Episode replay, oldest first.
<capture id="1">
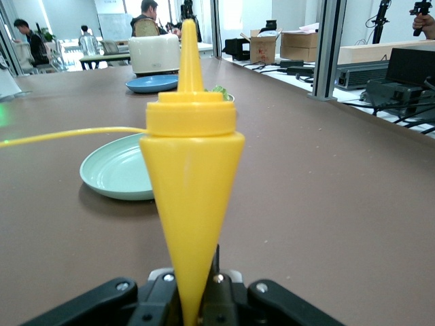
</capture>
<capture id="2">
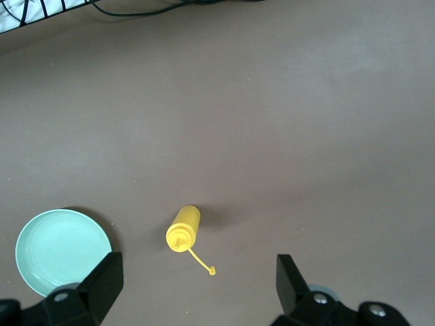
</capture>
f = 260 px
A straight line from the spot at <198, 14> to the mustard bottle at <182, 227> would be 41.5 cm long.
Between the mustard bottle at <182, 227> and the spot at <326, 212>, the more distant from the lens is the spot at <326, 212>.
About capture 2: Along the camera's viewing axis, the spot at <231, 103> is 53.9 cm out.
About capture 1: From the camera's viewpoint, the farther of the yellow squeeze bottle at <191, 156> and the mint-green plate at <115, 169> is the mint-green plate.
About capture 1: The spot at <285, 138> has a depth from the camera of 47.5 cm.
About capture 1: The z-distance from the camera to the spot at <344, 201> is 30.2 cm.
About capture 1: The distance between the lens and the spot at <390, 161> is 38.0 cm.
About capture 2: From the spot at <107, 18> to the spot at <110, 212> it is 39.7 cm.
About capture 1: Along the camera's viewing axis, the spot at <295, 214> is 28.6 cm out.
